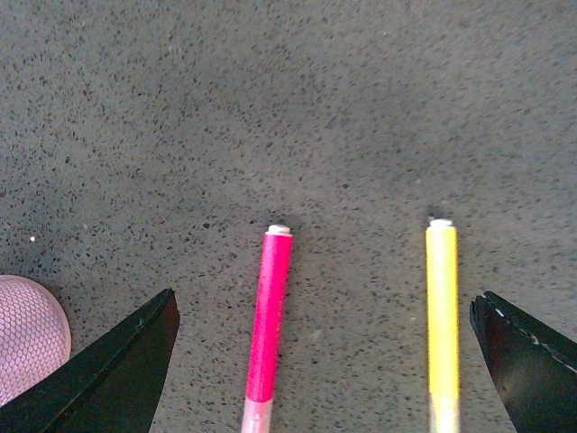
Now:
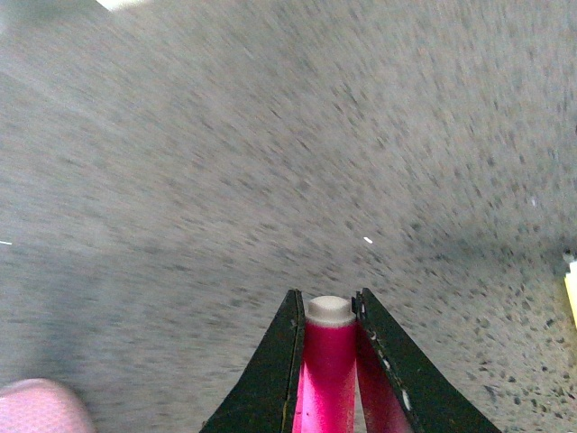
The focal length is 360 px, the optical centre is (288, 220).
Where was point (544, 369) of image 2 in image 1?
[406, 282]
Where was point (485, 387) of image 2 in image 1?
[372, 292]
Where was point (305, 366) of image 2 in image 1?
moved
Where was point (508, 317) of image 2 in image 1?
[392, 251]
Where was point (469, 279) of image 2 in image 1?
[372, 226]
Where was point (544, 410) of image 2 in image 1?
[402, 306]
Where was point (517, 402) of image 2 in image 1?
[389, 301]
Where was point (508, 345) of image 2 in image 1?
[389, 268]
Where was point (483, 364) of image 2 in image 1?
[373, 279]
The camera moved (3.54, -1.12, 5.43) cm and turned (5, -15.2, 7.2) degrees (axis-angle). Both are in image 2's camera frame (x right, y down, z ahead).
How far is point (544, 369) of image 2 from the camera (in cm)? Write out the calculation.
Same point in image 1: (406, 282)
Lens distortion: small
Without the rotation = (406, 282) rotated by (-5, 15.2, -7.2) degrees = (539, 302)
Disparity in y = 302 - 369 = -67 px
Pixels from centre = 302 - 220 = 82 px
Depth = (focal length · move down - pixels from centre · move ahead) / disparity = (360 · (-1.12) - 82 · 5.43) / (-67) = (-403.2 - 445.26) / (-67) = -848.46 / (-67) = 12.7 cm
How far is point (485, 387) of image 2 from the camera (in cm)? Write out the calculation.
Same point in image 1: (372, 292)
Lens distortion: small
Without the rotation = (372, 292) rotated by (-5, 15.2, -7.2) degrees = (497, 316)
Disparity in y = 316 - 387 = -71 px
Pixels from centre = 316 - 220 = 96 px
Depth = (focal length · move down - pixels from centre · move ahead) / disparity = (360 · (-1.12) - 96 · 5.43) / (-71) = (-403.2 - 521.28) / (-71) = -924.48 / (-71) = 13.0 cm
